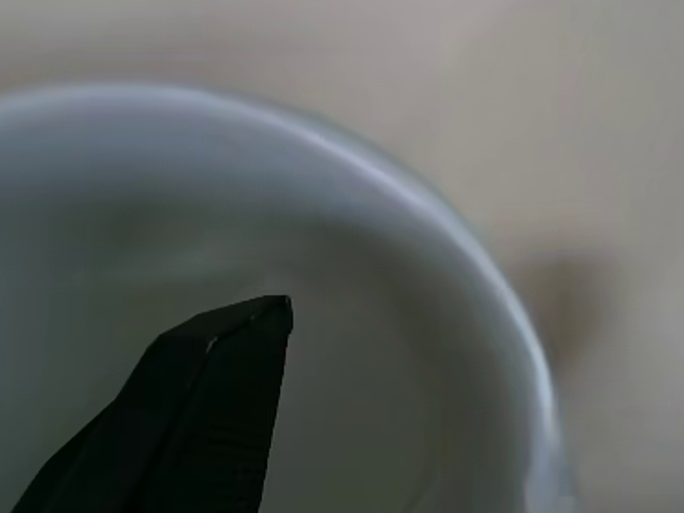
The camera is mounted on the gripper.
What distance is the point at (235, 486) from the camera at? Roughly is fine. Depth: 8 centimeters.
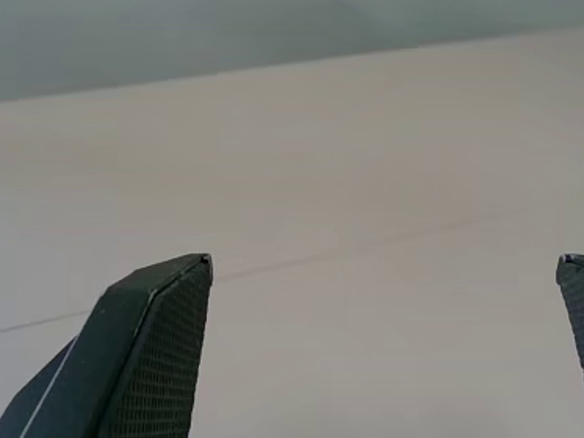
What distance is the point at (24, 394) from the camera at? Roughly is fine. Depth: 7 centimeters.
